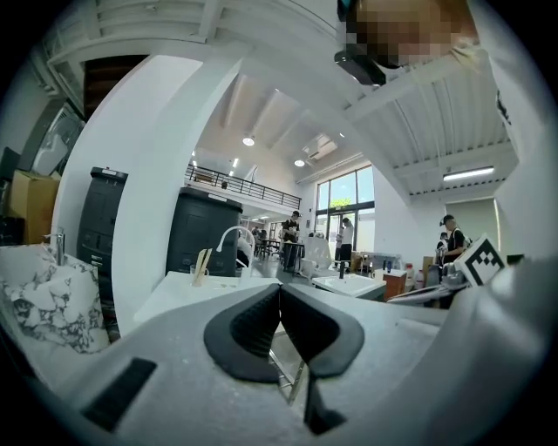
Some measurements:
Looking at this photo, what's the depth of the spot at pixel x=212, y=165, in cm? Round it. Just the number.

519

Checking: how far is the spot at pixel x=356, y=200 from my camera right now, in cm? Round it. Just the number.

505

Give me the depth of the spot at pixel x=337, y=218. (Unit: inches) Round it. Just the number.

225

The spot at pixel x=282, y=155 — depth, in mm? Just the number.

6490

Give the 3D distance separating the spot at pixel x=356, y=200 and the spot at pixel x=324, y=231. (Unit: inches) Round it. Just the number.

80

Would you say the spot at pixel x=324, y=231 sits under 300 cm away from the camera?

No

